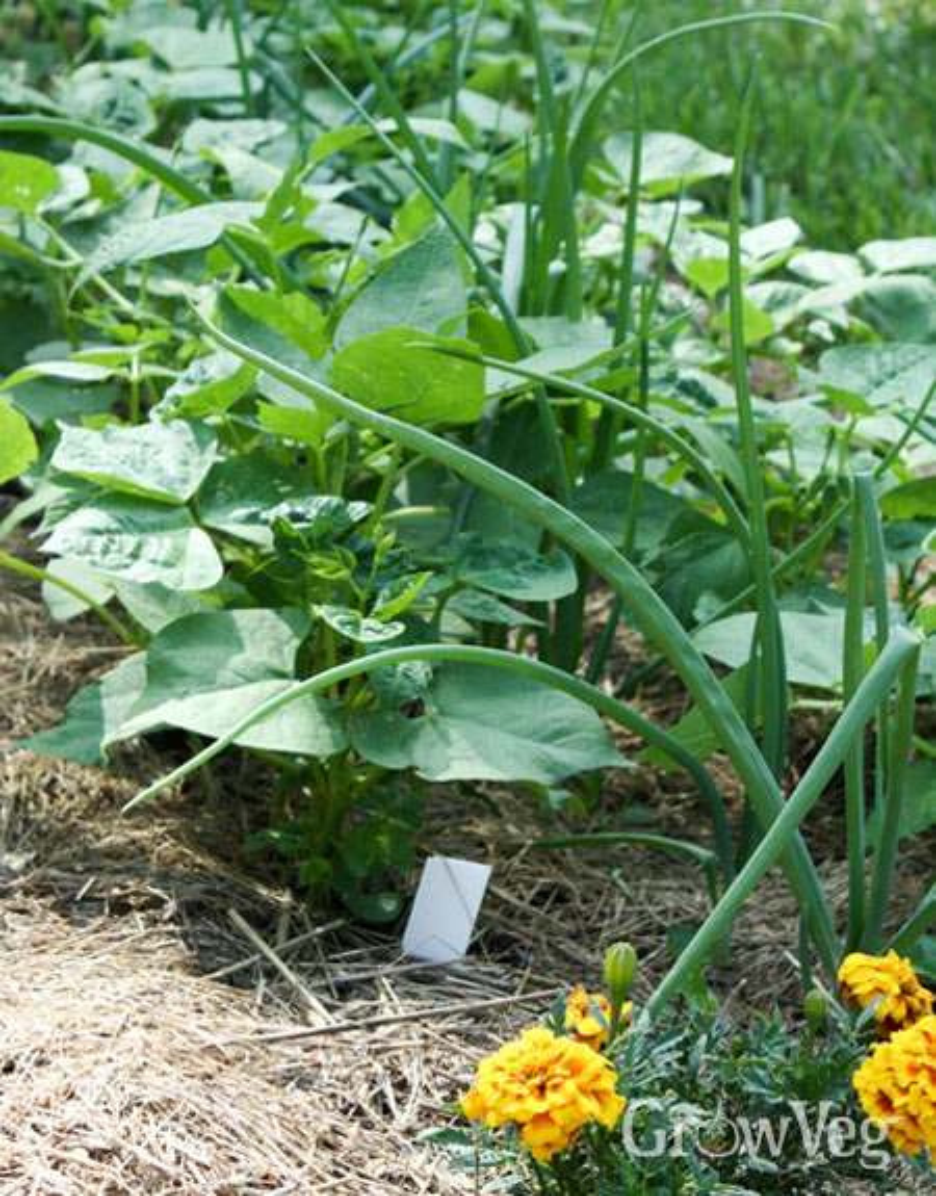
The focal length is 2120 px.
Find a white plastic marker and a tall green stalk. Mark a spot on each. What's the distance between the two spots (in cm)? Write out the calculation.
White plastic marker: at (446, 910), depth ≈ 94.3 cm
Tall green stalk: at (754, 494), depth ≈ 86.4 cm
Difference across the image ≈ 22.1 cm
Depth difference = 94.3 - 86.4 = 7.9 cm
Distance = √(difference across the image² + depth difference²) = √(22.1² + 7.9²) = 23.5 cm
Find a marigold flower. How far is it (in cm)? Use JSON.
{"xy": [546, 1090], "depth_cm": 71.2}
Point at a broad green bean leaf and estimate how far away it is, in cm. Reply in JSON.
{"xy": [489, 731], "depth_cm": 90.3}
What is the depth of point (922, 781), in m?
0.937
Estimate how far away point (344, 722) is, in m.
0.929
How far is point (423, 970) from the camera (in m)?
0.938
